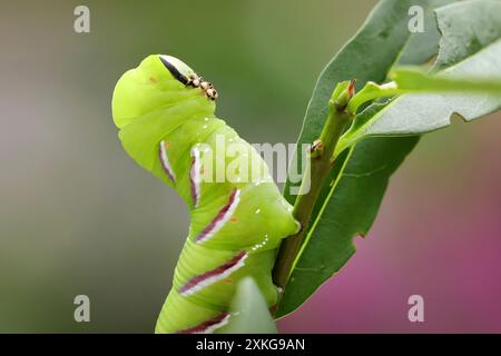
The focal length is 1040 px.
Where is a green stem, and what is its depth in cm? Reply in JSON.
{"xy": [313, 180], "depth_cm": 16.3}
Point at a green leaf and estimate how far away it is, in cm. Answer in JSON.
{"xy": [249, 312], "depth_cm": 13.9}
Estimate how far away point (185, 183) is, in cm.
19.4
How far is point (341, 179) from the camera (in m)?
0.19
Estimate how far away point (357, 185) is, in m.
0.18
